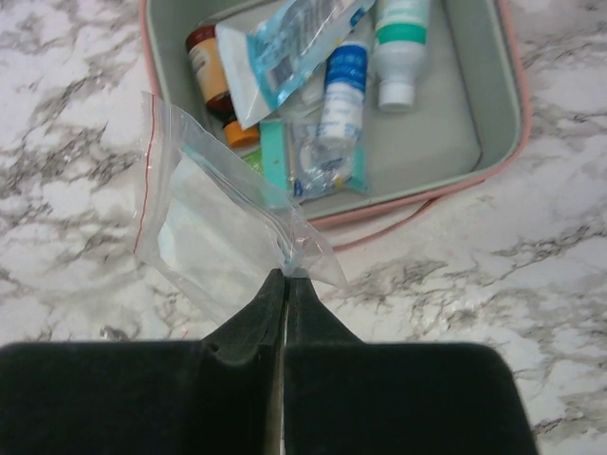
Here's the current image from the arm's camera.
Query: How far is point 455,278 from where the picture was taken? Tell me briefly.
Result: 0.337 m, roughly.
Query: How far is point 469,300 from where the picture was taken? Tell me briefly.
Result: 0.336 m, roughly.
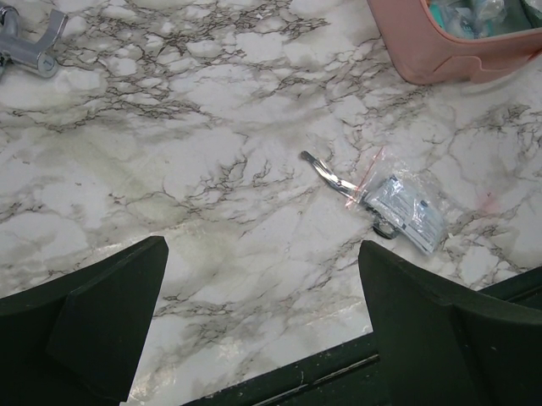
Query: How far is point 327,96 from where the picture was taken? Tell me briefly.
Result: 0.407 m, roughly.
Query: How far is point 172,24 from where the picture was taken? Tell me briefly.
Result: 0.386 m, roughly.
